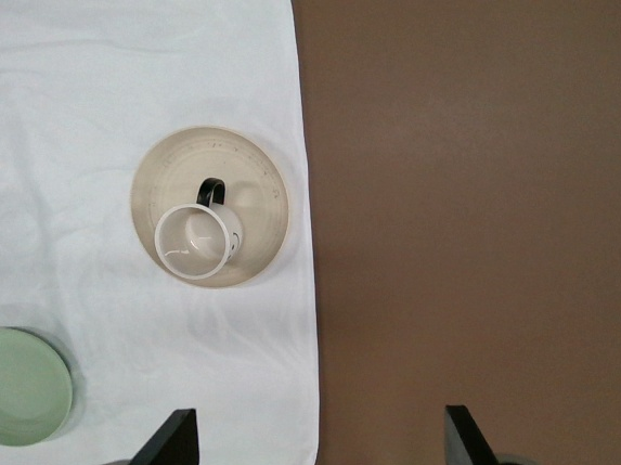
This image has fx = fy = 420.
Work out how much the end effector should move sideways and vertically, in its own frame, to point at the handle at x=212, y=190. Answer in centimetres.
left: 15.9 centimetres, up: 10.7 centimetres

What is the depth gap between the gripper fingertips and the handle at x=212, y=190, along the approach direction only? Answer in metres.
0.385 metres

